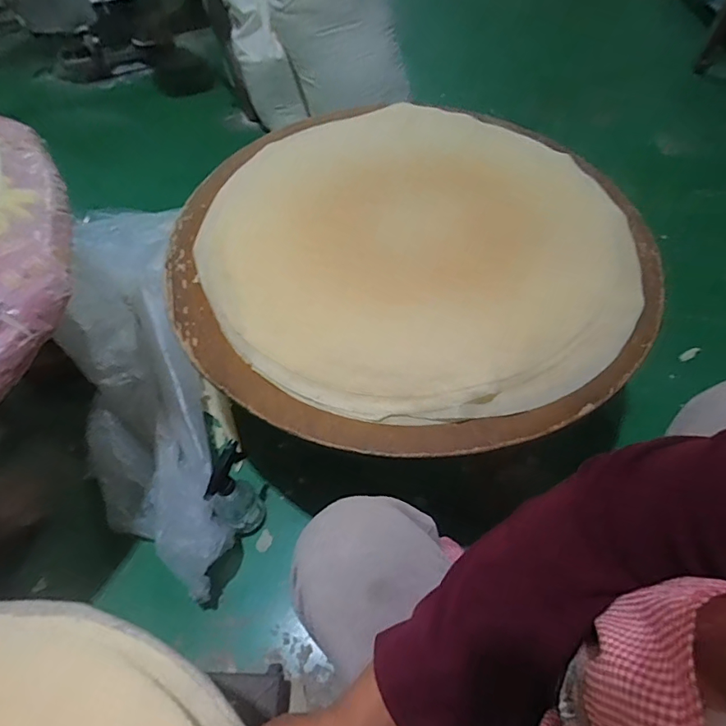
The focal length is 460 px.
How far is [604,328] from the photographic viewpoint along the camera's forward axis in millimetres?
621

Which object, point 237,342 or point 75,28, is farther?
point 75,28

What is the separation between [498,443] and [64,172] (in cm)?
217.0

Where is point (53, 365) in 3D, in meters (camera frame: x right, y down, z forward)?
(-0.573, 0.004, 0.853)

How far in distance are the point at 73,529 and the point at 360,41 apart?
4.318ft

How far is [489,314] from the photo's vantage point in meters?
0.631

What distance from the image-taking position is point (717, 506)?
0.829 ft

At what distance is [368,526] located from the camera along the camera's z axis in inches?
15.18

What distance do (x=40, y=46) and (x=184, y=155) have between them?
56.3 cm

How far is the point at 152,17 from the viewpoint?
5.365 ft

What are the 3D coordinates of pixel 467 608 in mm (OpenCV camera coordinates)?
(67, 157, 293)

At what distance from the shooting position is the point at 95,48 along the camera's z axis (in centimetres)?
162.7

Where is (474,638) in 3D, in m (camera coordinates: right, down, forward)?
(0.066, 0.164, 0.275)

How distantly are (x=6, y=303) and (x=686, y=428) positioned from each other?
0.774 m

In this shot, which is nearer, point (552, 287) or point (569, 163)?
point (552, 287)

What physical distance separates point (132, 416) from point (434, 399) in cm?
60.2

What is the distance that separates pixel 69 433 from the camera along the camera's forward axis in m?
0.863

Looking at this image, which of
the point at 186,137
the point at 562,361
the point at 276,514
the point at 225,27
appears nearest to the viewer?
the point at 562,361

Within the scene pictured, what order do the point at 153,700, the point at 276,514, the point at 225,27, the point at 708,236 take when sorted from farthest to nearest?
the point at 225,27, the point at 708,236, the point at 276,514, the point at 153,700

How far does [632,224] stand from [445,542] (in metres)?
0.605

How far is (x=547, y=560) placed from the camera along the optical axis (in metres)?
0.283

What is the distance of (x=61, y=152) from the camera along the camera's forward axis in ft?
6.198

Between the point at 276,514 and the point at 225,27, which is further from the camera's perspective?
the point at 225,27
